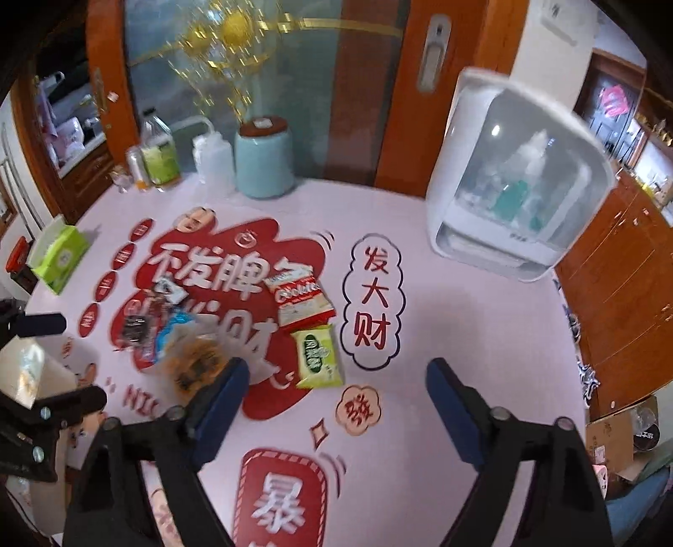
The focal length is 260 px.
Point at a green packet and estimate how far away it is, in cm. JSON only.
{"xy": [319, 369], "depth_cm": 26.3}
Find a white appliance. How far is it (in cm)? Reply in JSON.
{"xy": [522, 175], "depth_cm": 26.2}
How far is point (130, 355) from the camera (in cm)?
25.2
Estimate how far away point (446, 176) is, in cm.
31.3
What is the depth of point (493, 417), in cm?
6.8
